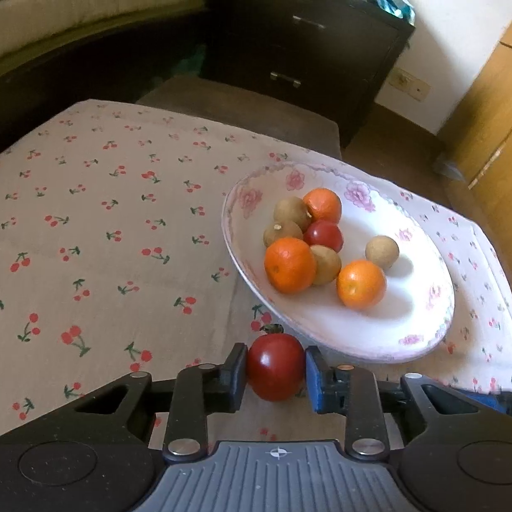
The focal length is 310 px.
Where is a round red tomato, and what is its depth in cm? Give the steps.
Pixel: (275, 358)
Endpoints: (275, 333), (275, 401)
Apparent size = 401 − 333 = 68 px
True size ≈ 3.3 cm
Depth = focal length × true size / apparent size = 310 × 3.3 / 68 = 15.0 cm
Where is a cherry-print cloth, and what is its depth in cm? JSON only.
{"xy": [89, 268], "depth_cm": 16.9}
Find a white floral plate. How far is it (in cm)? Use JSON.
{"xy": [412, 317], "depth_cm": 21.8}
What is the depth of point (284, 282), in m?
0.183
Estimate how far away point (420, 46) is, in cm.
90.7
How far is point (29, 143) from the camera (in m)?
0.210
